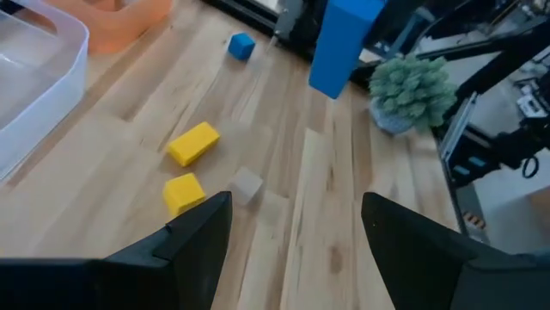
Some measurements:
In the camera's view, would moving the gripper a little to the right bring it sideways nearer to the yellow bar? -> no
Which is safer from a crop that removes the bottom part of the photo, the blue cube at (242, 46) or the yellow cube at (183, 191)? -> the blue cube
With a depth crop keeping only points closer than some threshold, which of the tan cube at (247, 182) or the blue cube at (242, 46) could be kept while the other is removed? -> the tan cube
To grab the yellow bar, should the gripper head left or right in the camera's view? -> left
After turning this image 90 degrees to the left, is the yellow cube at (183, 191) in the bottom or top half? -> bottom
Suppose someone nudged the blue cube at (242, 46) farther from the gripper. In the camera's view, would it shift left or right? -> left
